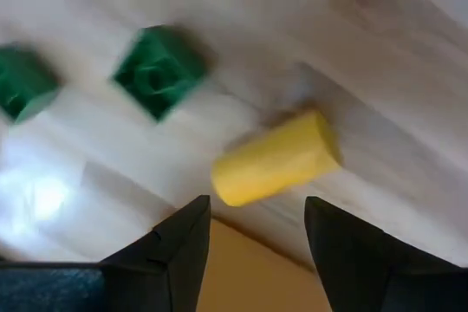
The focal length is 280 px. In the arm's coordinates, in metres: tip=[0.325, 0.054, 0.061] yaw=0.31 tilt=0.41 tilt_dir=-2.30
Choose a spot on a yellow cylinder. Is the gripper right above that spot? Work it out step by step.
Yellow cylinder: at (274, 164)
Going straight down, the gripper lands at: (275, 168)
Gap right in the picture: about 0.000 m
Gap up in the picture: about 0.002 m
Picture right, in the arm's axes = (cos(yaw), sin(yaw)) = (cos(0.31), sin(0.31)) = (0.952, 0.305)
Picture up, in the arm's axes = (-sin(yaw), cos(yaw)) = (-0.305, 0.952)
Move = gap right * picture right + gap up * picture up = 0.000 * (0.952, 0.305) + 0.002 * (-0.305, 0.952) = (-0.001, 0.002) m
Target = tip + move = (0.325, 0.054) + (-0.001, 0.002) = (0.324, 0.056) m
Length of the move = sqrt((-0.001)^2 + 0.002^2) = 0.002 m
Lined up (within 0.02 m)? 0.002 < 0.02, so yes
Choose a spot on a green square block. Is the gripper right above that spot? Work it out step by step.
Green square block: at (162, 70)
Going straight down, the gripper lands at: (275, 168)
Gap right in the picture: about -0.056 m
Gap up in the picture: about 0.040 m
Picture right, in the arm's axes = (cos(yaw), sin(yaw)) = (cos(0.31), sin(0.31)) = (0.952, 0.305)
Picture up, in the arm's axes = (-sin(yaw), cos(yaw)) = (-0.305, 0.952)
Move = gap right * picture right + gap up * picture up = -0.056 * (0.952, 0.305) + 0.040 * (-0.305, 0.952) = (-0.066, 0.021) m
Target = tip + move = (0.325, 0.054) + (-0.066, 0.021) = (0.259, 0.075) m
Length of the move = sqrt((-0.066)^2 + 0.021^2) = 0.069 m
Lined up (within 0.02 m)? 0.069 >= 0.02, so no
